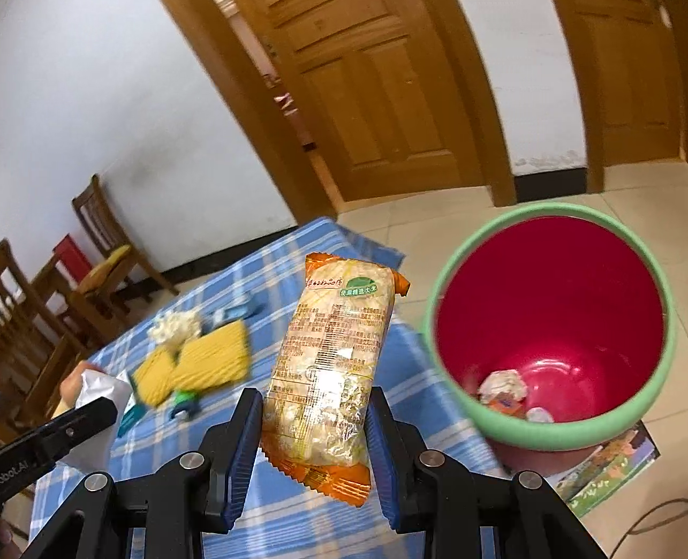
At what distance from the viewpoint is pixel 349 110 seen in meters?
1.444

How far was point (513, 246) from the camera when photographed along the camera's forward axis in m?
0.337

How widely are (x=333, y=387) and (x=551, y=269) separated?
342mm

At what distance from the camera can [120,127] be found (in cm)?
128.7

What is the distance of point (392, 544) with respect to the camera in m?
0.137

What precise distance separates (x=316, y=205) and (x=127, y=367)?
1.281 meters

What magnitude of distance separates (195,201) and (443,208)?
3.980 feet

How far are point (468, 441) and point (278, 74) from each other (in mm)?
1704

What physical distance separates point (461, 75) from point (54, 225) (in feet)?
8.910

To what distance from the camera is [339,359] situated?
11.7 cm

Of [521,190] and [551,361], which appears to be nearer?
[551,361]

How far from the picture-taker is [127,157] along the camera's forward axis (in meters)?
1.404

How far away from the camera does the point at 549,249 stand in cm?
32.5

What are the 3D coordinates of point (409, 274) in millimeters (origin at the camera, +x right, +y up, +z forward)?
(238, 19, 1195)

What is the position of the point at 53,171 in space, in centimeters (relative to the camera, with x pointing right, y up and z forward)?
(-185.3, 77.8, 145.0)

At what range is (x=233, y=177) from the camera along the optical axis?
1434mm

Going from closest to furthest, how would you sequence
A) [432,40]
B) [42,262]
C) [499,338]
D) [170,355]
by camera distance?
[170,355]
[499,338]
[432,40]
[42,262]

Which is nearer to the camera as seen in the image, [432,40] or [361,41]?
[432,40]

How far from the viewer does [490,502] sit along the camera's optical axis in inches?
2.40

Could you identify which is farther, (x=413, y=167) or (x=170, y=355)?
(x=413, y=167)

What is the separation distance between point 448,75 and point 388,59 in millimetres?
262

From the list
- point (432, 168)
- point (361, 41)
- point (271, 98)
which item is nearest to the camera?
point (361, 41)

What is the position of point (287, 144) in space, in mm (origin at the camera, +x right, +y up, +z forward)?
(-243, 618, 1404)
